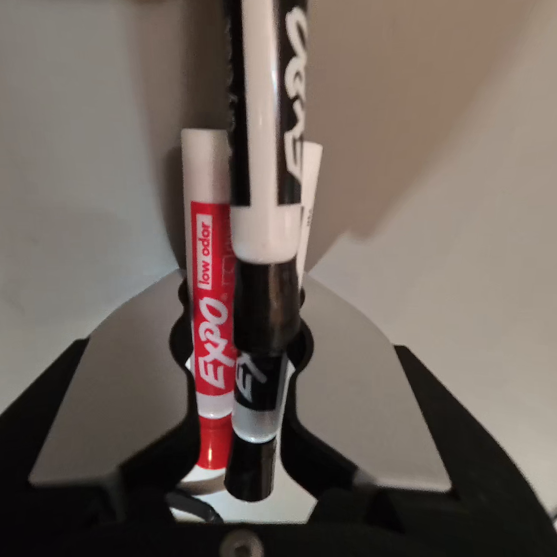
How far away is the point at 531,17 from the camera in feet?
0.352

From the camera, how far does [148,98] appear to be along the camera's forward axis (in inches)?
4.30

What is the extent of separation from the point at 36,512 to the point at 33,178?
4.18 inches

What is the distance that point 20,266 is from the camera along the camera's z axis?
5.40 inches

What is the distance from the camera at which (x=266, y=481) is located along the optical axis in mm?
126

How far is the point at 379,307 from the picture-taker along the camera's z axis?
0.160 metres

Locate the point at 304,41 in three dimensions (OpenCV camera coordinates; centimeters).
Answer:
(0.4, -4.7, 7.7)

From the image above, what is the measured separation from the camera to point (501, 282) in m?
0.157

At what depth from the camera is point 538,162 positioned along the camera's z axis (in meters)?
0.130

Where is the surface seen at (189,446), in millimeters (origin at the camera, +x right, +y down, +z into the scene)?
(-18, 33, 70)

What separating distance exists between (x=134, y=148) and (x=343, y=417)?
0.100 meters

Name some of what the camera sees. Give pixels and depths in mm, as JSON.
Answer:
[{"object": "red marker", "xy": [208, 333], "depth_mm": 114}, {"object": "long black marker", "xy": [263, 69], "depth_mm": 75}]

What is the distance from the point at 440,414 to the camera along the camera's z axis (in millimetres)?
79

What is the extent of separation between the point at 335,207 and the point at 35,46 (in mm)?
100

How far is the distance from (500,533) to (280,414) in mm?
71
